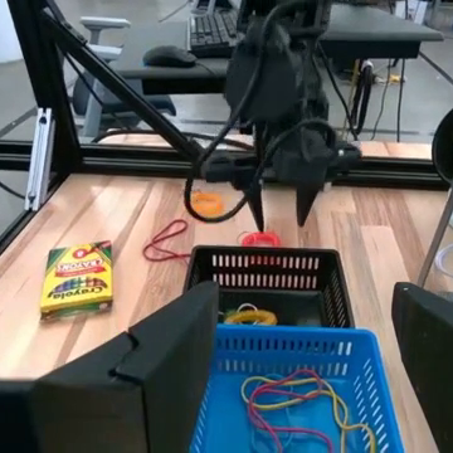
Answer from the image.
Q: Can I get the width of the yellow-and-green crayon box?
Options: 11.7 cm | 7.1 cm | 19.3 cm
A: 7.1 cm
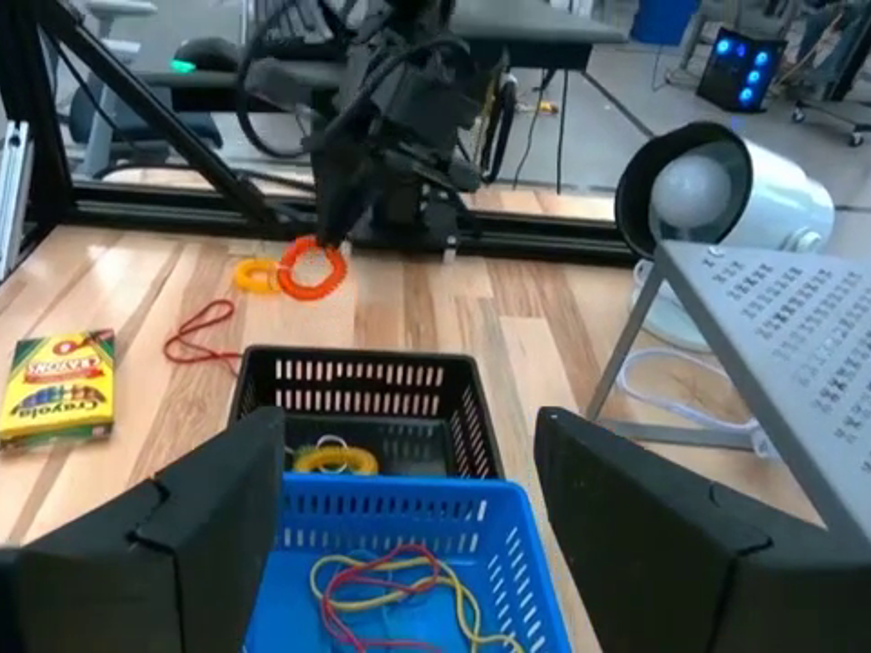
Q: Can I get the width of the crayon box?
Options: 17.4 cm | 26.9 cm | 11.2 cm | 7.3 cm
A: 7.3 cm
